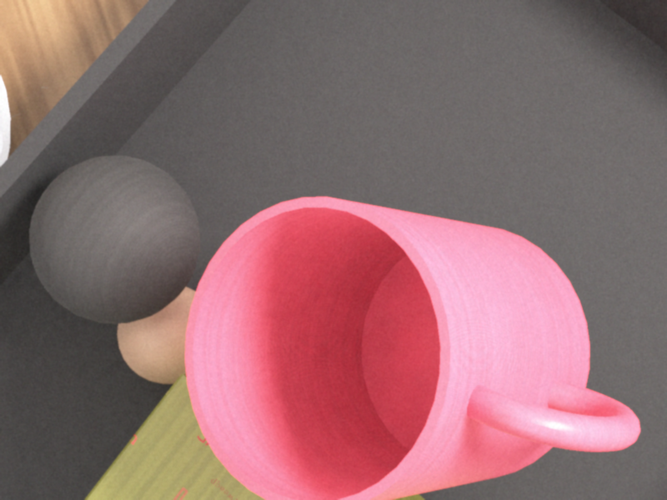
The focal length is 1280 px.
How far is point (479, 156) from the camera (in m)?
0.543
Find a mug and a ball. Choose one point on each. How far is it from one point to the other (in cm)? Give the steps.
Mug: pixel (363, 355), depth ~ 47.9 cm
Ball: pixel (114, 239), depth ~ 44.7 cm
Offset across the image ~ 9.8 cm
Depth offset = 47.9 - 44.7 = 3.2 cm
Straight-line distance = sqrt(offset across the image**2 + depth offset**2) = sqrt(9.8**2 + 3.2**2) = 10.3 cm
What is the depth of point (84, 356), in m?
0.528
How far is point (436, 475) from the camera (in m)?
0.375
